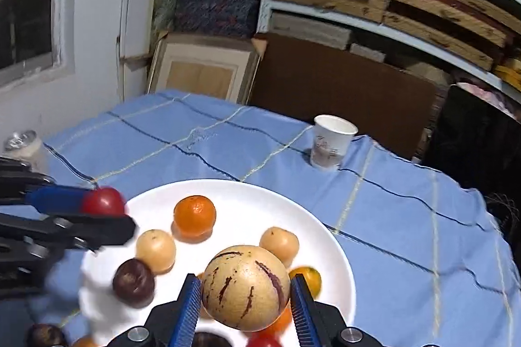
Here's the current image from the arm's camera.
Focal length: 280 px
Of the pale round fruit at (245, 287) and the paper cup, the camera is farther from the paper cup.
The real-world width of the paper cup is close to 6 cm.
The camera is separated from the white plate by 34 cm.
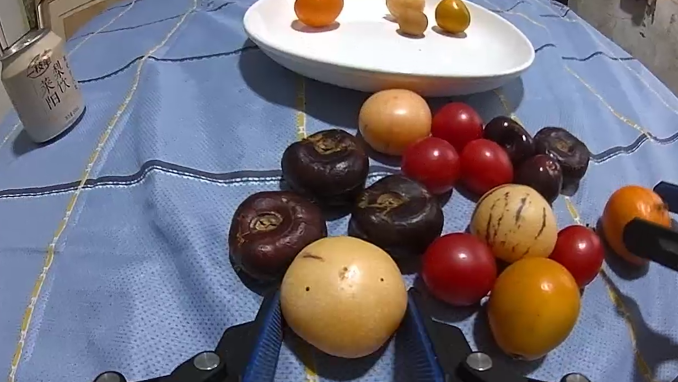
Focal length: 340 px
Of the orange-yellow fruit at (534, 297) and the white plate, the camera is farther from the white plate.
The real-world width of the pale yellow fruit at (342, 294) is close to 4 cm.
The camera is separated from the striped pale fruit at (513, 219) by 12 cm.
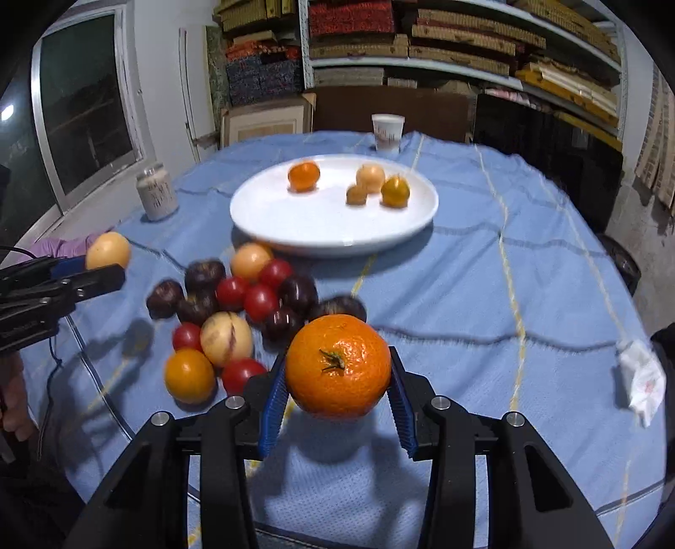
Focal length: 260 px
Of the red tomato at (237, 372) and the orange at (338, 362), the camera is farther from the red tomato.
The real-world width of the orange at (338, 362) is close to 4 cm.
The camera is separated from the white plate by 30 cm.
